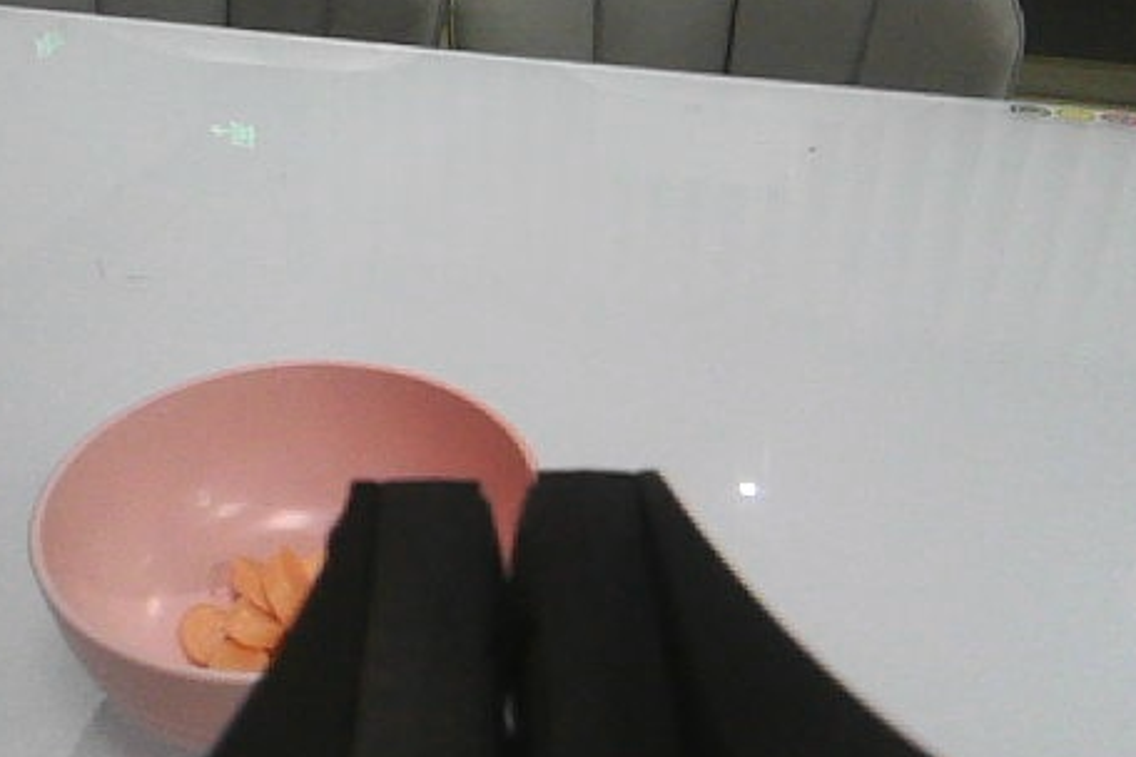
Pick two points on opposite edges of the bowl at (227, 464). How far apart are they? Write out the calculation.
Real span ≈ 13.2 cm
Opposite edges: (68, 639), (460, 391)
Span in pixels = √((460 - 68)² + (639 - 391)²) = 464 px
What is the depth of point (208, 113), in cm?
77.2
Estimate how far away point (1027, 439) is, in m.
0.47
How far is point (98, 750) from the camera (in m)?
0.33
